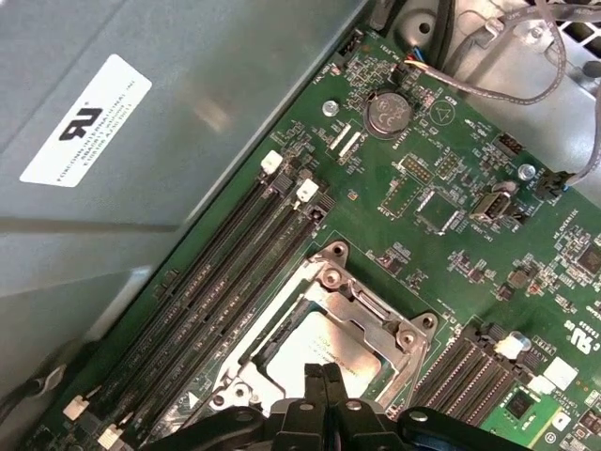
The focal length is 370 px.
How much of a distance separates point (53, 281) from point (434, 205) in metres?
0.158

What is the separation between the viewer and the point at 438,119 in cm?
18.2

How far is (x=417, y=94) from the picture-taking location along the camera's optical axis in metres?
0.182

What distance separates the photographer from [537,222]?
180 millimetres

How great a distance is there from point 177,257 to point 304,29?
0.389 feet

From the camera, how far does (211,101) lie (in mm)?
115

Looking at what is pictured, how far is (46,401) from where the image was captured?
0.584 ft

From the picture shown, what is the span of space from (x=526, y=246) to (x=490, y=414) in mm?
82

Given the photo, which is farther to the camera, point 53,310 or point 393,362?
point 393,362

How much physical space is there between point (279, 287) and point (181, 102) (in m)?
0.104

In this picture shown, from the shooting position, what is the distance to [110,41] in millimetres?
65

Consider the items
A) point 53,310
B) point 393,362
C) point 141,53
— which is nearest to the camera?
point 141,53

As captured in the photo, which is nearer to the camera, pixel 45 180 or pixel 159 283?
pixel 45 180

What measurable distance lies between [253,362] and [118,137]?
12.4 centimetres

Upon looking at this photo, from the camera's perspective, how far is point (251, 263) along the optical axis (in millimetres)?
179

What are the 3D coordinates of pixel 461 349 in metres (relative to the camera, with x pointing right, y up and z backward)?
(0.077, -0.057, -0.177)

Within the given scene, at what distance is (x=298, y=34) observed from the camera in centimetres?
13.8

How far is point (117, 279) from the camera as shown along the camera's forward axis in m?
0.162

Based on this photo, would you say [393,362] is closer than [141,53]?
No

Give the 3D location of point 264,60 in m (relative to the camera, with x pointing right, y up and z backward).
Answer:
(-0.013, 0.059, -0.128)

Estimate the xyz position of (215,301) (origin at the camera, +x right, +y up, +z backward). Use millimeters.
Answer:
(-41, -34, -180)

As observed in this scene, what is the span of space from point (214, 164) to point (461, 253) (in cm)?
12.4

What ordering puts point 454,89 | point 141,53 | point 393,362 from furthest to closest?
point 454,89, point 393,362, point 141,53
